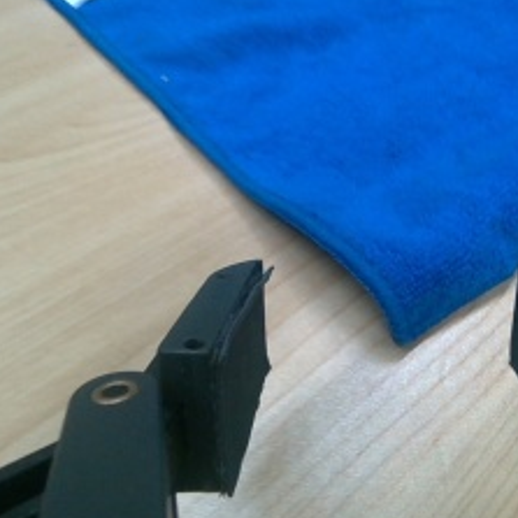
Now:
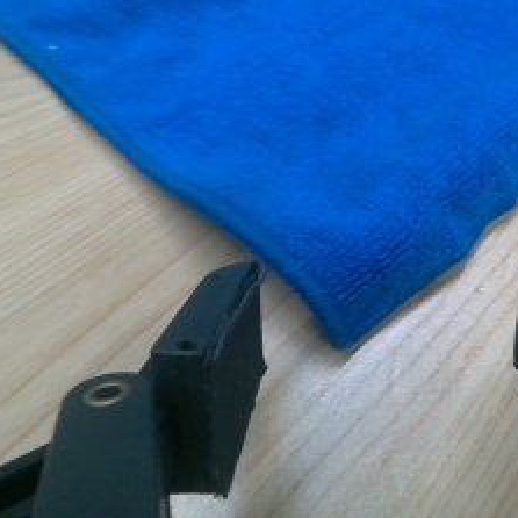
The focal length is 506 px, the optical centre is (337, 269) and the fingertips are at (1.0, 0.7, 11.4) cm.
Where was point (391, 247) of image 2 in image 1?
[451, 261]
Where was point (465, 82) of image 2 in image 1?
[517, 127]
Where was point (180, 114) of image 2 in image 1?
[269, 140]
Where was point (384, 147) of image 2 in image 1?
[446, 178]
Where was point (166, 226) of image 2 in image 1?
[255, 232]
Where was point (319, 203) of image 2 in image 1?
[390, 221]
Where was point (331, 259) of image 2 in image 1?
[401, 266]
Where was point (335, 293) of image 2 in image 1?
[403, 295]
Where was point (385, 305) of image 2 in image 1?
[441, 310]
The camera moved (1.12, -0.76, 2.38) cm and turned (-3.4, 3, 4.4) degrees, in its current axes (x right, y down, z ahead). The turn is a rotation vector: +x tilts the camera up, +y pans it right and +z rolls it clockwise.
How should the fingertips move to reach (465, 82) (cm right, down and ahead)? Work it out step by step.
Match in image 1: (517, 127)
Lens distortion: small
With the camera's turn undone = (517, 127) rotated by (3.4, -3, -4.4) degrees = (478, 84)
Disparity in x = 478 - 465 = 13 px
Pixels from centre = 478 - 337 = 141 px
Depth = (focal length · move right - pixels from centre · move ahead) / disparity = (506 · 1.12 - 141 · 2.38) / 13 = (566.72 - 335.58) / 13 = 231.14 / 13 = 17.8 cm
Right of the camera = (x - centre x) · depth / focal length = (465 - 337) · 17.8 / 506 = 4.5 cm
Down from the camera = (y - centre y) · depth / focal length = (82 - 269) · 17.8 / 506 = -6.6 cm
Offset = (right, down, depth) - fingertips = (4.5, -6.6, 17.8) - (1.0, 0.7, 11.4) = (3.5, -7.3, 6.4) cm
Is that point where the fingertips would close? no
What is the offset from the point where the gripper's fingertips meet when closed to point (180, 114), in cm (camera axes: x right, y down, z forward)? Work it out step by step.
Match in image 1: (269, 140)
Lens distortion: small
With the camera's turn undone = (269, 140) rotated by (3.4, -3, -4.4) degrees = (229, 113)
Disparity in x = 229 - 180 = 49 px
Pixels from centre = 229 - 337 = -108 px
Depth = (focal length · move right - pixels from centre · move ahead) / disparity = (506 · 1.12 - (-108) · 2.38) / 49 = (566.72 - (-257.04)) / 49 = 823.76 / 49 = 16.8 cm
Right of the camera = (x - centre x) · depth / focal length = (180 - 337) · 16.8 / 506 = -5.2 cm
Down from the camera = (y - centre y) · depth / focal length = (114 - 269) · 16.8 / 506 = -5.1 cm
Offset = (right, down, depth) - fingertips = (-5.2, -5.1, 16.8) - (1.0, 0.7, 11.4) = (-6.2, -5.8, 5.4) cm
Is that point where the fingertips would close? no
